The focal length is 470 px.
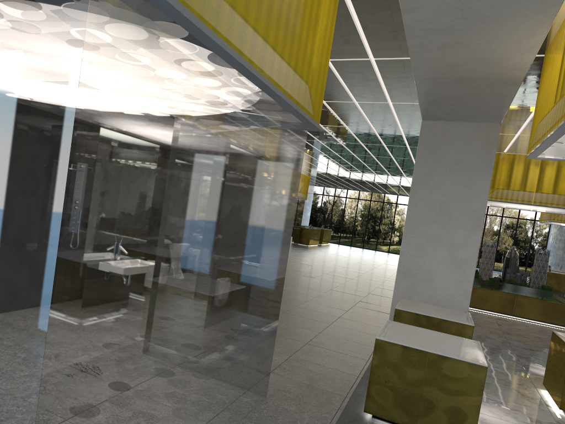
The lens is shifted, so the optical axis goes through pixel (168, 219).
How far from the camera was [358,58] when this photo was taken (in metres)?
9.38

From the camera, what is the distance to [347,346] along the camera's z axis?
10.1 meters

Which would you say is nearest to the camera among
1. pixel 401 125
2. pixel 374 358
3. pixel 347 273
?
pixel 374 358

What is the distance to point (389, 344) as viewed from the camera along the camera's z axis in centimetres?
633

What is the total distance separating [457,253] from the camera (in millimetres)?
11126

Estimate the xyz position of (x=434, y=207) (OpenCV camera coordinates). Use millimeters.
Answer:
(6443, -287, 11386)

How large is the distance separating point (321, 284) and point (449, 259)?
7.69 meters

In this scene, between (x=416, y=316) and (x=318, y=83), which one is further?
(x=416, y=316)

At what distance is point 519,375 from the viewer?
979 cm

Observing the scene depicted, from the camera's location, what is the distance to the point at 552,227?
1587 inches

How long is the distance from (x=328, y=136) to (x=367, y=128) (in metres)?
2.71

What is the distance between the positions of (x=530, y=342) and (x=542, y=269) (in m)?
7.31

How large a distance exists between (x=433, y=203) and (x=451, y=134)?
167 cm

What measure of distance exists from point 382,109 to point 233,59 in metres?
11.0

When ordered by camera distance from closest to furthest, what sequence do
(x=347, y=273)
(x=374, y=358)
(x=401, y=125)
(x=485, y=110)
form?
(x=374, y=358) < (x=485, y=110) < (x=401, y=125) < (x=347, y=273)

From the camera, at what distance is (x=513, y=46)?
254 inches

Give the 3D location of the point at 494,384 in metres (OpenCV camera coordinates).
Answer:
(6.15, 3.12, 8.90)

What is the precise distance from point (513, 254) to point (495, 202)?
4344 mm

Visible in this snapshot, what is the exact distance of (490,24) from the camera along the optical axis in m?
5.92

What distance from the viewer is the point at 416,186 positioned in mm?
11602

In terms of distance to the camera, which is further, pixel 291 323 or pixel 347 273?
pixel 347 273

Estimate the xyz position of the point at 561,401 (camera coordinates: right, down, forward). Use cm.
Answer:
(644, 298, 772)
